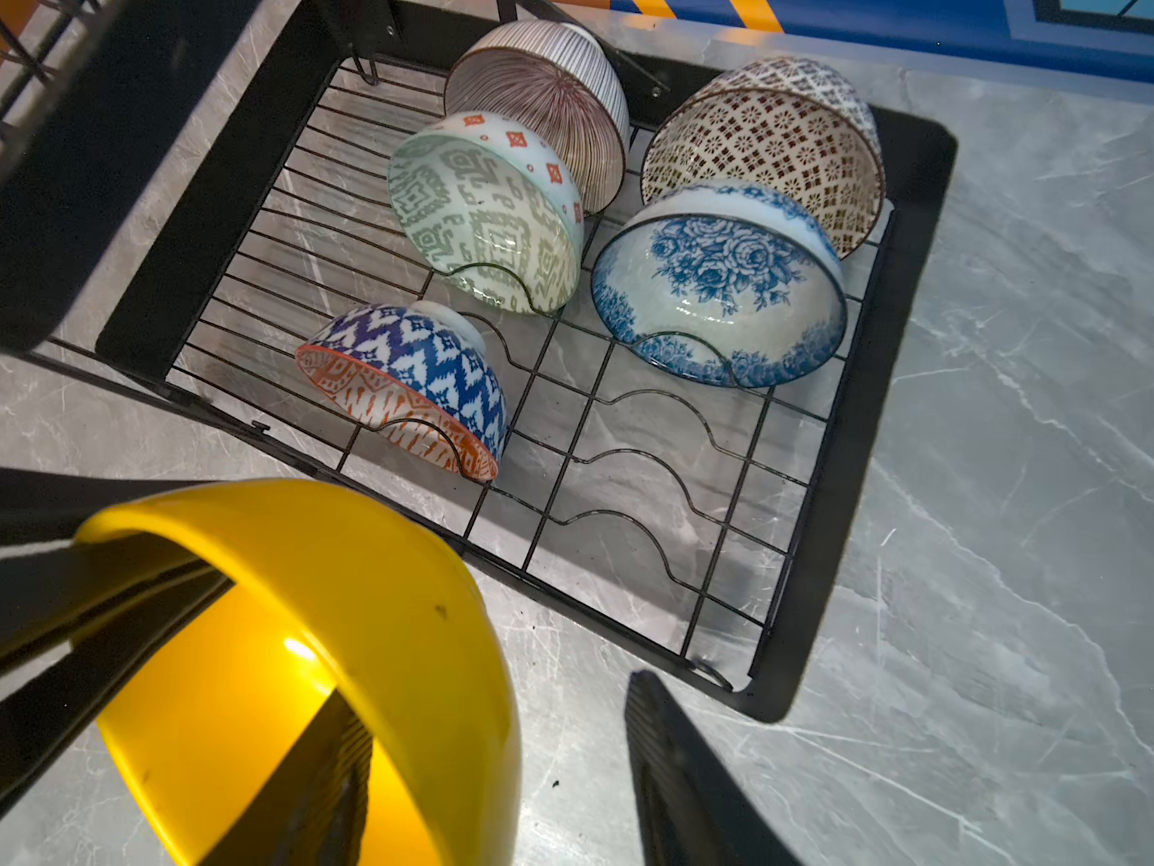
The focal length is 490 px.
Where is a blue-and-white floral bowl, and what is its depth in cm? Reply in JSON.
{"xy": [720, 272], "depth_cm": 27.4}
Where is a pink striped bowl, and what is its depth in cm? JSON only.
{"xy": [522, 73], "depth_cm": 29.4}
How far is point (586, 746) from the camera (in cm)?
26.4
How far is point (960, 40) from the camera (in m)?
0.336
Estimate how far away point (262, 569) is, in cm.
7.2
